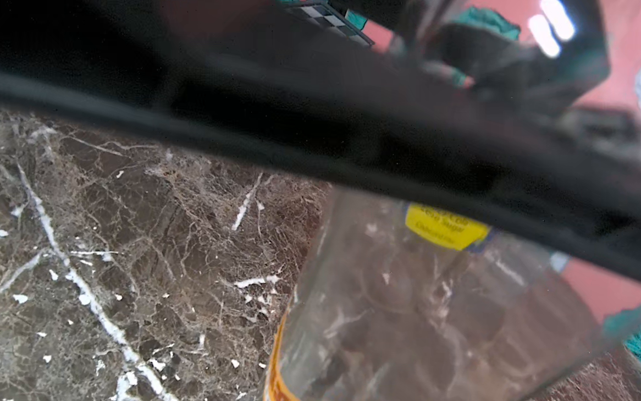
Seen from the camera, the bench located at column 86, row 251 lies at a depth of 275 millimeters.
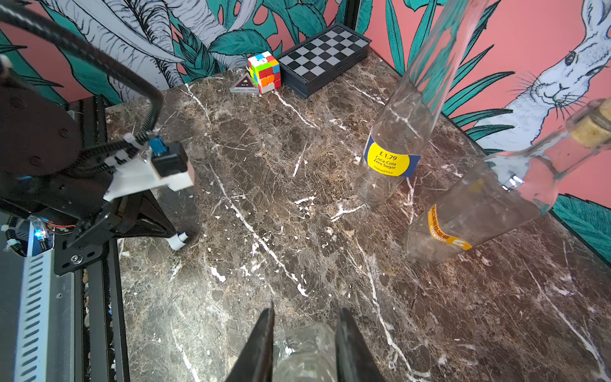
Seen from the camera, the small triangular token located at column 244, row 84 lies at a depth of 530 millimeters.
